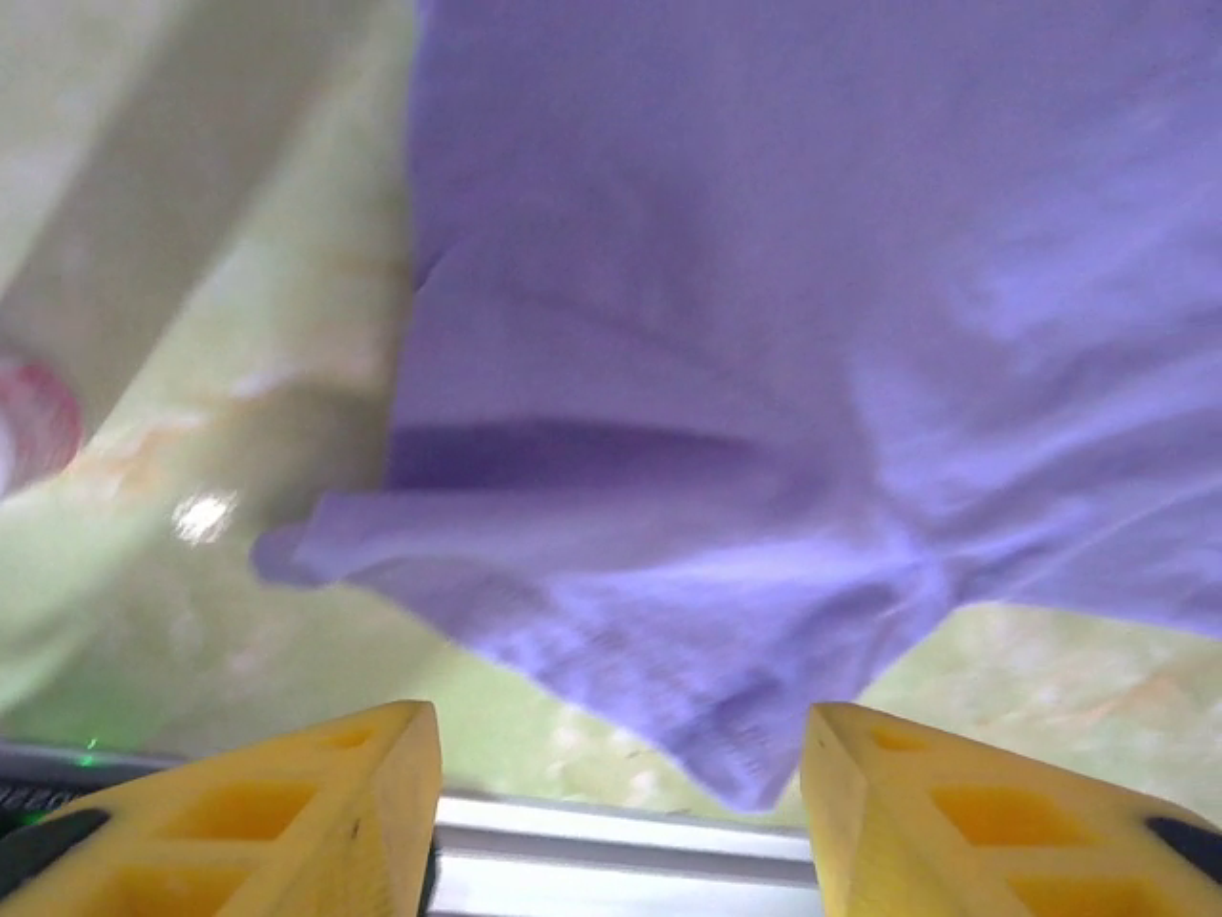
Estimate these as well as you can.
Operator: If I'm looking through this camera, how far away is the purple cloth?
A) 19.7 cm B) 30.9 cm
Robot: A)
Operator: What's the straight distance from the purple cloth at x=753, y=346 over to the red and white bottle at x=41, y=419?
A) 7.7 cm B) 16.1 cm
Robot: B)
